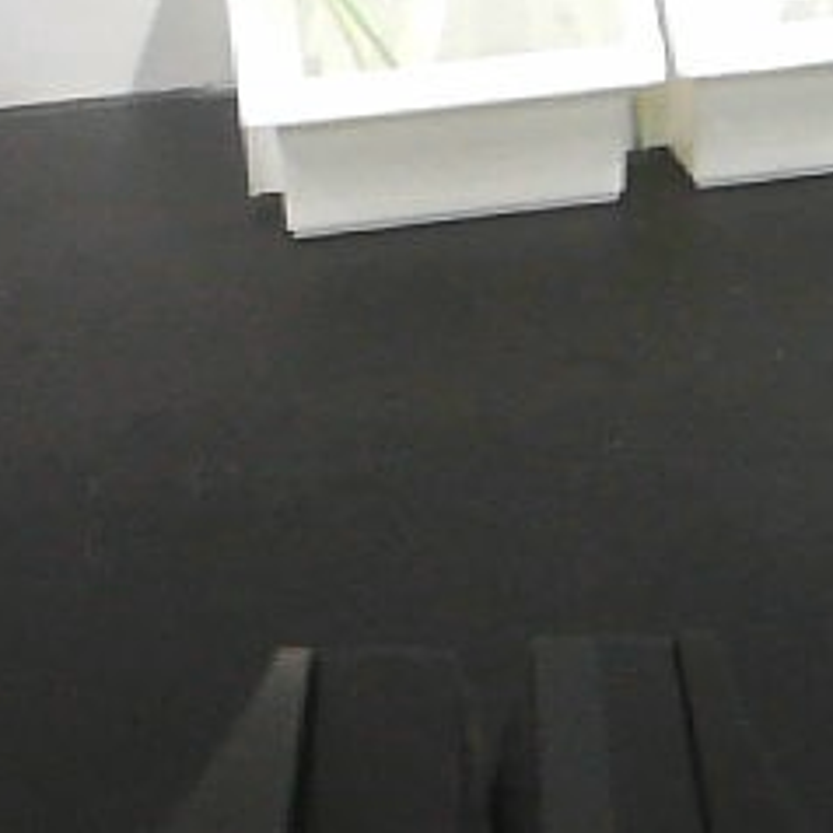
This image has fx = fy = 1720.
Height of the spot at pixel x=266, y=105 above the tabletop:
6.2 cm
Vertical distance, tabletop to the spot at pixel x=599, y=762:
19.2 cm
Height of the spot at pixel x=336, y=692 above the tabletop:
18.9 cm
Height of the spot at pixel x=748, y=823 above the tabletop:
19.2 cm
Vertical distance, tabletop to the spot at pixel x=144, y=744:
0.0 cm
